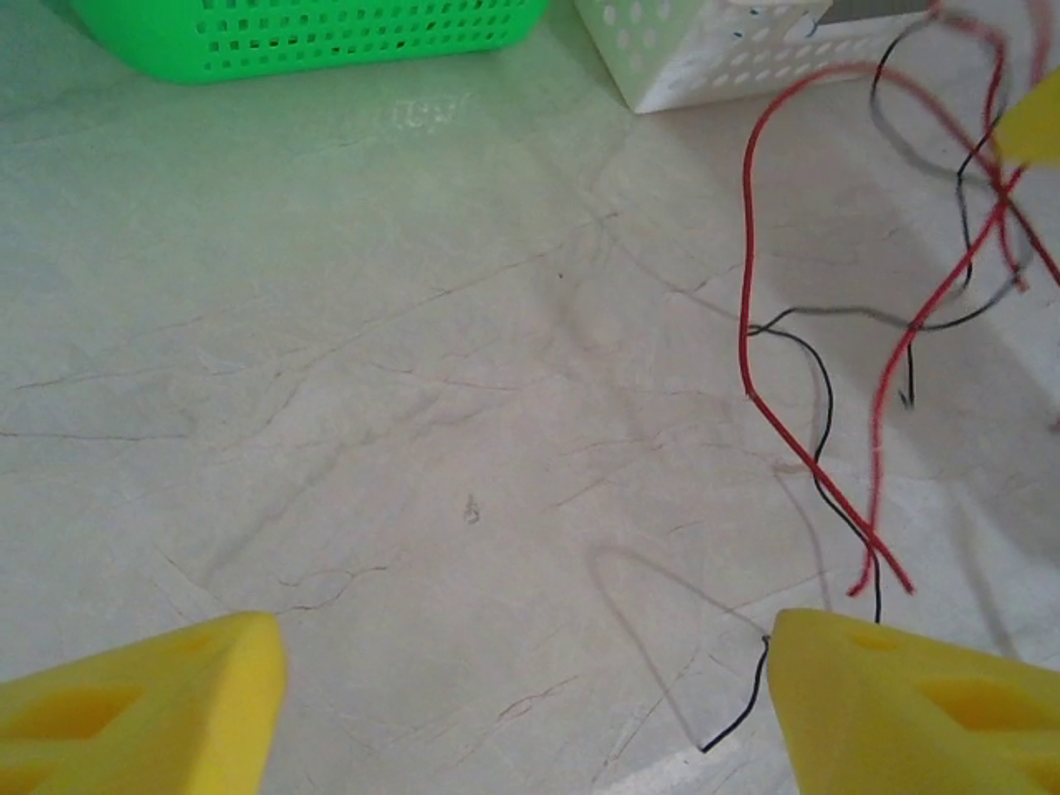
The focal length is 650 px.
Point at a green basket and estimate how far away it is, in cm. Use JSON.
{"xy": [178, 40], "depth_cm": 23.3}
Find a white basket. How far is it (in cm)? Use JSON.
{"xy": [674, 53], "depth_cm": 29.1}
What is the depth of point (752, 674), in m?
0.259
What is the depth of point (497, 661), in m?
0.233
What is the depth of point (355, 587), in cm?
22.7
